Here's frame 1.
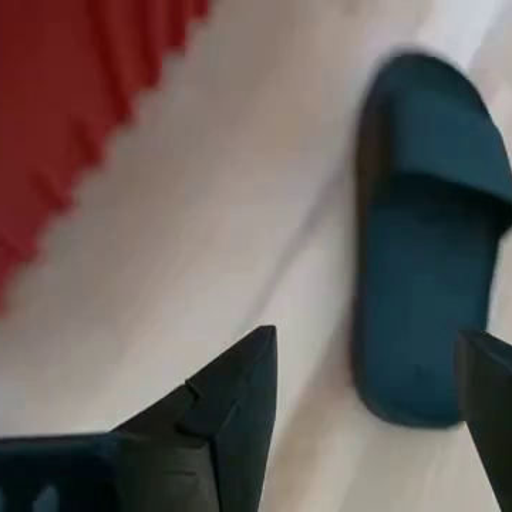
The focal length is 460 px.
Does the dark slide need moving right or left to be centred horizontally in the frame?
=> Left
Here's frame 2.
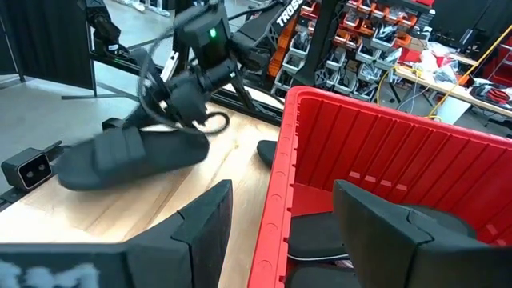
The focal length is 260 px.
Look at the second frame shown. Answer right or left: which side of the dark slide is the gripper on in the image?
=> Right
